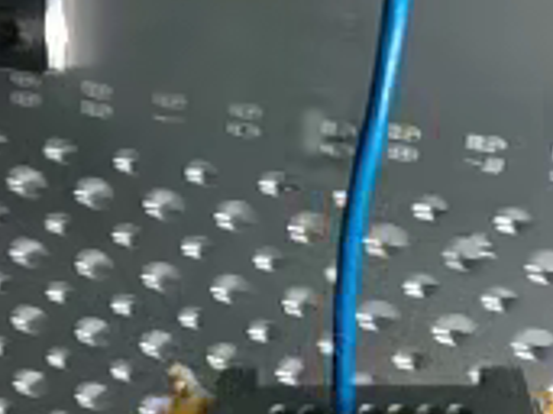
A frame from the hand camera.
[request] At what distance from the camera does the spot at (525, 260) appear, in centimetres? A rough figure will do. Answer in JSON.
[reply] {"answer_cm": 23}
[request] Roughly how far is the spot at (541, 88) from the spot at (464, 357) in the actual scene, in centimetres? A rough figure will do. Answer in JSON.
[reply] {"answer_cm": 7}
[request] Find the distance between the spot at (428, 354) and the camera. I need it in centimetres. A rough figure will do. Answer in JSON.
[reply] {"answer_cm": 24}
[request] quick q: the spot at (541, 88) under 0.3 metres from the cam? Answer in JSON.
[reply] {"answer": true}
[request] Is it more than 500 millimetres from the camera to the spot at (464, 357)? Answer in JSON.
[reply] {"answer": false}
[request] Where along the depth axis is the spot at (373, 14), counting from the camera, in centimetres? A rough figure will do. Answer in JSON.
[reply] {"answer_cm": 23}
